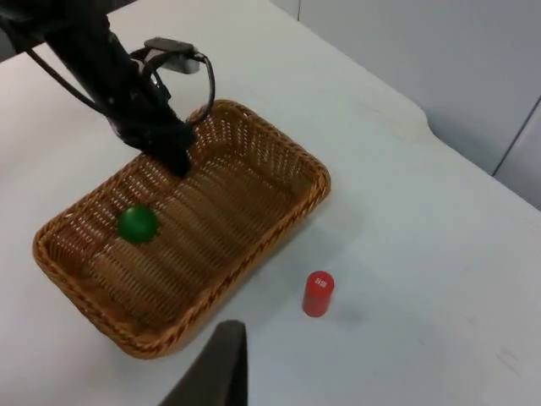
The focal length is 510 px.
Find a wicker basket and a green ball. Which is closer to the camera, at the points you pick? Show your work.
Wicker basket: pixel (252, 183), depth: about 68.1 cm
Green ball: pixel (138, 222), depth: about 59.5 cm
Compare the depths: 59.5 < 68.1
Closer: green ball
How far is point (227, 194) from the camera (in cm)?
67.0
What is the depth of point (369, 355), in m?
0.562
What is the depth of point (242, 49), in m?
0.848
